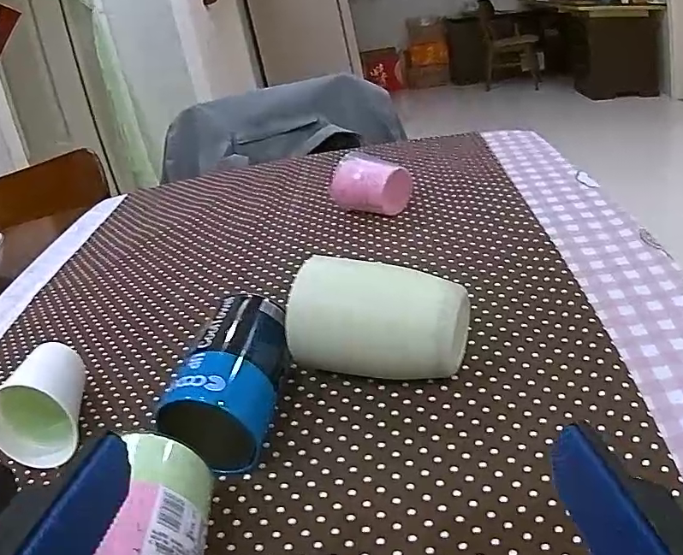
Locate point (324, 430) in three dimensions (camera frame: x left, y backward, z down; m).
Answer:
(0.010, -0.320, 0.095)

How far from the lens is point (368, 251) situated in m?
0.514

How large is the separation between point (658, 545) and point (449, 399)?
259 millimetres

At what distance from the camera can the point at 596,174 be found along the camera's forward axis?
2.305m

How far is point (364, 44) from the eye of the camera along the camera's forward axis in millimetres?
4697

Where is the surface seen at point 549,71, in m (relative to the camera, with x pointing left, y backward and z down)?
(-1.844, -4.202, -1.837)

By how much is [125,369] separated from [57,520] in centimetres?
36.7

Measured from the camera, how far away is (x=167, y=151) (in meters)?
1.072

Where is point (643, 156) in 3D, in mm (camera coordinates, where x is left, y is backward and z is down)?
(-1579, -2400, -635)

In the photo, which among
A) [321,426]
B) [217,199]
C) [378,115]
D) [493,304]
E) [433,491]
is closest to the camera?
[433,491]

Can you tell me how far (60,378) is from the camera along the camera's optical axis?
338mm

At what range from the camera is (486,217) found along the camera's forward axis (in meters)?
0.520

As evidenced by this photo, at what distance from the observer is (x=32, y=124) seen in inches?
84.12

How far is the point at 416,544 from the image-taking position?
237mm

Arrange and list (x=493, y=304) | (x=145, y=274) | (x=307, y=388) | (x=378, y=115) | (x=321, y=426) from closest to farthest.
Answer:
(x=321, y=426) < (x=307, y=388) < (x=493, y=304) < (x=145, y=274) < (x=378, y=115)

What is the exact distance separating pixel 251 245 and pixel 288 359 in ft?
0.851

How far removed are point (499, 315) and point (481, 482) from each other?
0.154 meters

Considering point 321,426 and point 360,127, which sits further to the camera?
point 360,127

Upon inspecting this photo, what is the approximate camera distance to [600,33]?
3.194 meters

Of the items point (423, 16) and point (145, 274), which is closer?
point (145, 274)

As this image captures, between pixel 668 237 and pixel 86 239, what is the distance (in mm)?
1898

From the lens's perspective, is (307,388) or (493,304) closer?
(307,388)

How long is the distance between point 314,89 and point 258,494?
0.900m
